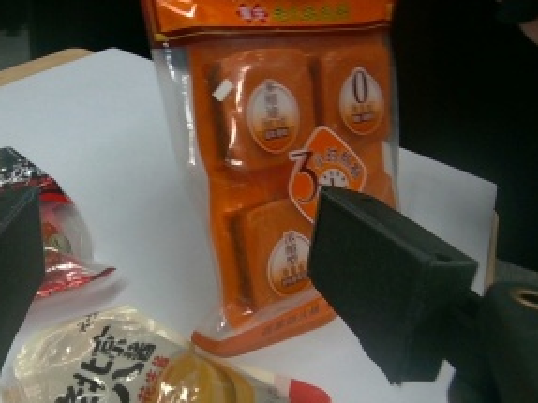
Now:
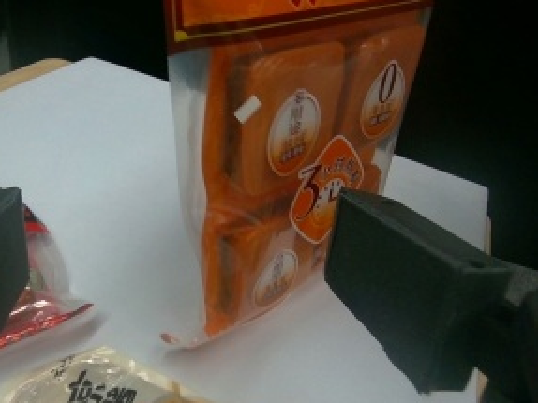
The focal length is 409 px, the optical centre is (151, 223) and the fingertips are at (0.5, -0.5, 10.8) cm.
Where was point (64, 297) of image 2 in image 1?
[88, 261]
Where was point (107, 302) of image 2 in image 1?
[130, 267]
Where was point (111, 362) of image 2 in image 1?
[132, 320]
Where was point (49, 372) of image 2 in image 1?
[76, 325]
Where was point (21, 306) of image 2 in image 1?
[50, 266]
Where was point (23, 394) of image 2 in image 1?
[51, 343]
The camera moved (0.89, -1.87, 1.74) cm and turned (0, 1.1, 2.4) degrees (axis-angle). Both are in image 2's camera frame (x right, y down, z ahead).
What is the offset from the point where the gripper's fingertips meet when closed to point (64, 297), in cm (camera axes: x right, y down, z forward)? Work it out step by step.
Same point in image 1: (88, 261)
Lens distortion: small
Corrected for the turn = (88, 261) rotated by (0, -1.1, -2.4) degrees = (82, 264)
Parallax in y = 264 − 297 = -33 px
Pixels from centre = 264 − 223 = 41 px
Depth = (focal length × move down − pixels from centre × move ahead) / parallax = (409 × (-1.87) − 41 × 1.74) / (-33) = (-764.83 − 71.34) / (-33) = -836.17 / (-33) = 25.3 cm
Right of the camera = (x − centre x) × depth / focal length = (64 − 151) × 25.3 / 409 = -5.4 cm
Down from the camera = (y − centre y) × depth / focal length = (297 − 223) × 25.3 / 409 = 4.6 cm
Offset = (right, down, depth) − fingertips = (-5.4, 4.6, 25.3) − (0.5, -0.5, 10.8) = (-5.9, 5.1, 14.5) cm
If I closed now, would that point be between the fingertips? no
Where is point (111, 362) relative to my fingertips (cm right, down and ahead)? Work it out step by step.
Same point in image 1: (132, 320)
Lens distortion: small
Corrected for the turn = (132, 320) rotated by (0, -1.1, -2.4) degrees = (128, 321)
Parallax in y = 321 − 362 = -41 px
Pixels from centre = 321 − 223 = 98 px
Depth = (focal length × move down − pixels from centre × move ahead) / parallax = (409 × (-1.87) − 98 × 1.74) / (-41) = (-764.83 − 170.52) / (-41) = -935.35 / (-41) = 22.8 cm
Right of the camera = (x − centre x) × depth / focal length = (111 − 151) × 22.8 / 409 = -2.2 cm
Down from the camera = (y − centre y) × depth / focal length = (362 − 223) × 22.8 / 409 = 7.7 cm
Offset = (right, down, depth) − fingertips = (-2.2, 7.7, 22.8) − (0.5, -0.5, 10.8) = (-2.7, 8.2, 12.0) cm
If I closed now, would that point be between the fingertips? no
